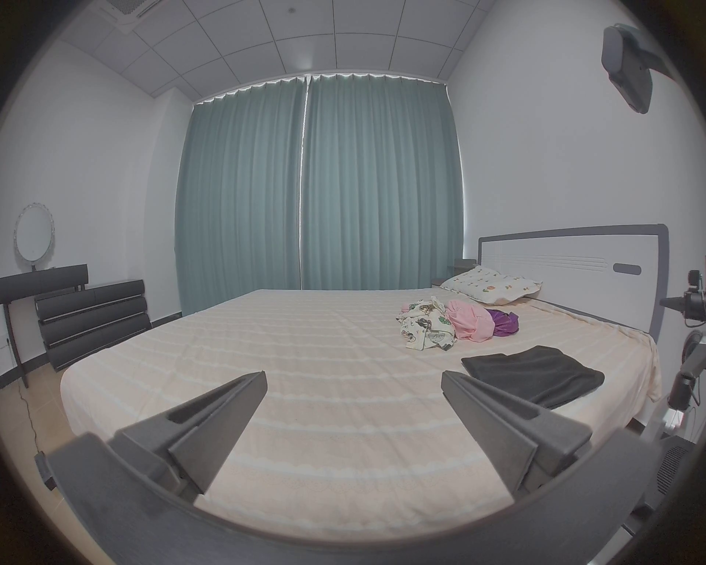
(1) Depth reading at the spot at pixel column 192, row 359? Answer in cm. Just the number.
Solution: 41
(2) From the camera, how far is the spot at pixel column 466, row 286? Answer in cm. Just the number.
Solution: 121
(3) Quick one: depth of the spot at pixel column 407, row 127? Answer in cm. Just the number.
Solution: 167
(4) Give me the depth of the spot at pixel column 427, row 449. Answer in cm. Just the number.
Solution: 21
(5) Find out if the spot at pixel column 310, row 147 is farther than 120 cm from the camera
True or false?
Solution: True
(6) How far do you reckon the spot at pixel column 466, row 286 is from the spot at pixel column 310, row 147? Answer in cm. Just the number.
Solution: 193
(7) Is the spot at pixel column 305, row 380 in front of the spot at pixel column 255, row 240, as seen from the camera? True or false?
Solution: True
